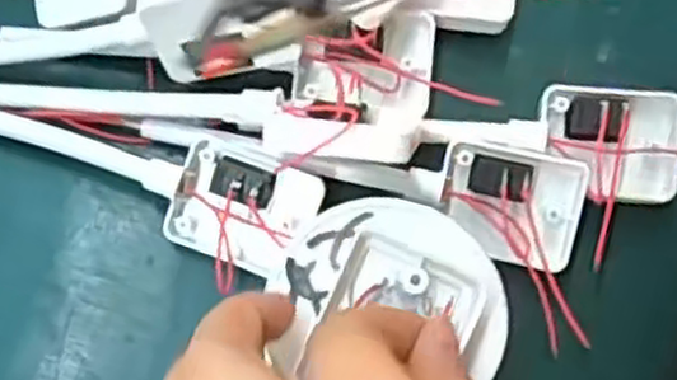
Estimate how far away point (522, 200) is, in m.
0.317
